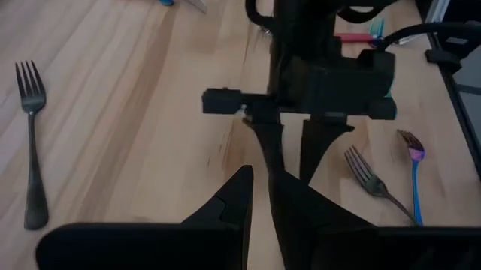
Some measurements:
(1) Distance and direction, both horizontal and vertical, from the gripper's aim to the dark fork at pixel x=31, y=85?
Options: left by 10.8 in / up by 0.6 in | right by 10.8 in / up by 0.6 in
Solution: left by 10.8 in / up by 0.6 in
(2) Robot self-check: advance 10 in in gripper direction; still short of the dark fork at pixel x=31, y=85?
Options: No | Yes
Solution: No
